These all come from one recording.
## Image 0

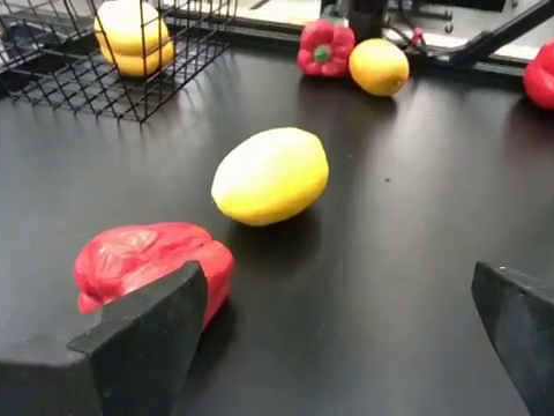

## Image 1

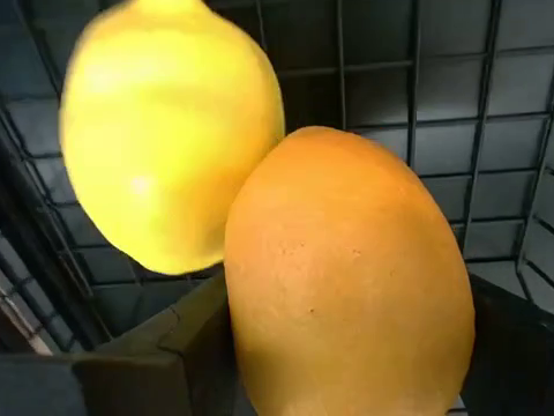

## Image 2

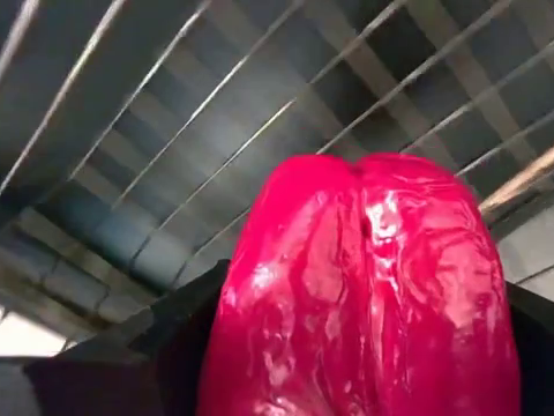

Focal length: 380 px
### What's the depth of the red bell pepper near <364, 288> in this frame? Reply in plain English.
Its depth is about 68 mm.

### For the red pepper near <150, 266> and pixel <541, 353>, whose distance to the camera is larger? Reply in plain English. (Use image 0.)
The more distant is the red pepper near <150, 266>.

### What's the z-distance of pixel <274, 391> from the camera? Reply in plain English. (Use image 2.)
Its depth is about 62 mm.

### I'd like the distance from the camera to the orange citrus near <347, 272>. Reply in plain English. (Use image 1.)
That's 65 mm.

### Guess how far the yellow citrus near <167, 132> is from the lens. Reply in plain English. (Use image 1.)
The yellow citrus near <167, 132> sits about 90 mm away.

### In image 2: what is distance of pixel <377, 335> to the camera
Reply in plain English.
Its depth is about 64 mm.

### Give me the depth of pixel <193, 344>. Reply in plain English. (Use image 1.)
Close to 66 mm.

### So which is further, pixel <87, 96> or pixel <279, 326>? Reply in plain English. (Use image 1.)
Pixel <87, 96> is further away.

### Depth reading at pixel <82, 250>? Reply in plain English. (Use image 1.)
Roughly 198 mm from the viewpoint.

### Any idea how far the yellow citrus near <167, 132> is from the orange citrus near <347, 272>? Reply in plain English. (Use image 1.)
Roughly 54 mm.

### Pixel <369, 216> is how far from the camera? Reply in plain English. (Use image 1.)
Its depth is about 67 mm.

